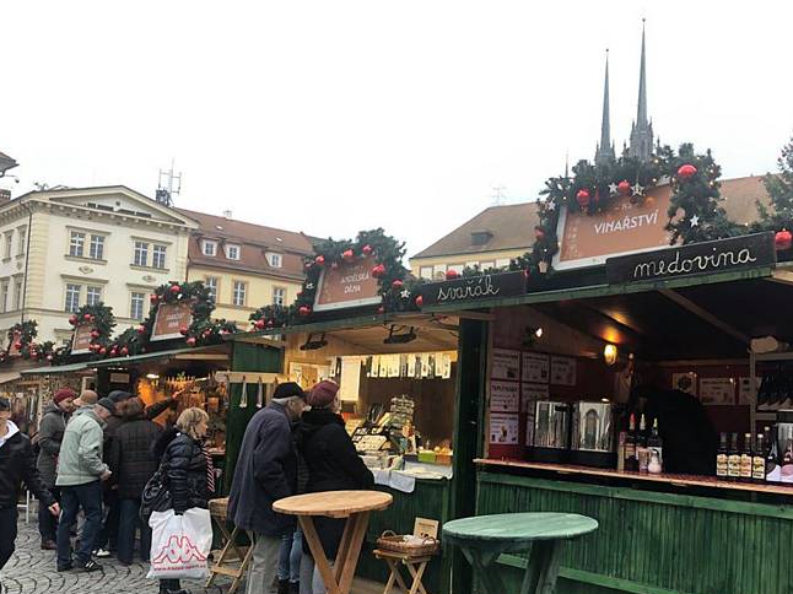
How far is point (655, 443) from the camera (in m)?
4.83
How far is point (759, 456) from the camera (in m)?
4.28
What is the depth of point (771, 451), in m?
4.30
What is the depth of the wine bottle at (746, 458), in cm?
432.4
